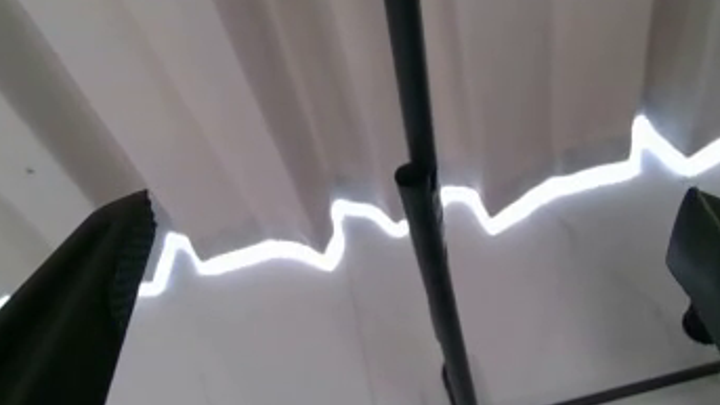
Between pixel <378, 290> and pixel <183, 133>, what's closest to the camera?
Answer:
pixel <183, 133>
Estimate the distance from the camera to pixel <666, 30>. (Unit: cm) Leave out the unit.
Answer:
104.7
need distance pixel <666, 30> to pixel <378, 290>
(Unit: cm) Leave out the unit.
Answer:
62.2
